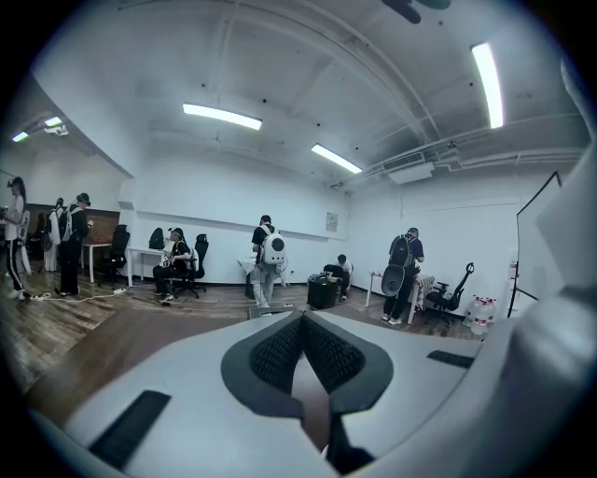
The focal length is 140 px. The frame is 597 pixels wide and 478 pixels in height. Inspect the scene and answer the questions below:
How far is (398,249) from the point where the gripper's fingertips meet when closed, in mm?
2500

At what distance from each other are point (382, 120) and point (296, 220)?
3.249m

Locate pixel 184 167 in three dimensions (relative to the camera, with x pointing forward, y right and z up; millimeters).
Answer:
(2680, -2894, 1794)

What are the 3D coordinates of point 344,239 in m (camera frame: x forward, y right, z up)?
(4.995, 1.581, 0.014)

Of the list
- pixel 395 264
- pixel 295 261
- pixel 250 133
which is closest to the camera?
pixel 395 264

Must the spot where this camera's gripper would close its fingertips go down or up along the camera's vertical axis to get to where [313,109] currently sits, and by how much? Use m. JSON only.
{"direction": "up", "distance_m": 2.523}

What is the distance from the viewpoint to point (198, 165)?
284.7cm

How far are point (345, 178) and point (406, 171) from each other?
1718 millimetres

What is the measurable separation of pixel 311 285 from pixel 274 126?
3.507 metres

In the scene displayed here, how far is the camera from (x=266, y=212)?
12.253ft

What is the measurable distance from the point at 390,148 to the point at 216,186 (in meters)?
4.390

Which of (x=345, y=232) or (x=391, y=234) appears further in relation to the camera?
(x=345, y=232)

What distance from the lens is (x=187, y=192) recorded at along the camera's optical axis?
109.62 inches

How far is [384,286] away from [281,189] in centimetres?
347.7

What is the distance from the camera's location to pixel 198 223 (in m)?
2.973

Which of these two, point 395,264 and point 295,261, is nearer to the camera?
point 395,264

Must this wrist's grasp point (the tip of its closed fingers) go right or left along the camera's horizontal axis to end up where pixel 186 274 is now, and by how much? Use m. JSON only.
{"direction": "left", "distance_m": 2.161}

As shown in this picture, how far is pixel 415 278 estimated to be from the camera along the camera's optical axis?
1.966 m

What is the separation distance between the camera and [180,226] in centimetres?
276.0

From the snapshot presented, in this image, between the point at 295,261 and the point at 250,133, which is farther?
the point at 295,261

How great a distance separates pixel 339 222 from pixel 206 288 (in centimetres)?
443.7

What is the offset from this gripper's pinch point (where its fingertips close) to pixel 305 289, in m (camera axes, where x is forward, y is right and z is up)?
(3.739, 0.116, -1.359)

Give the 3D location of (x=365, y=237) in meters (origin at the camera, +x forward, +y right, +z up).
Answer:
(4.271, 2.041, 0.072)

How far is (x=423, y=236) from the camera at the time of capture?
2.803 meters

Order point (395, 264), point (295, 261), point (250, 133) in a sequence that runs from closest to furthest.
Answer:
point (395, 264), point (250, 133), point (295, 261)

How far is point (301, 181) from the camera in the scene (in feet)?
13.748

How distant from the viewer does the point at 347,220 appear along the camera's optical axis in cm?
503.7
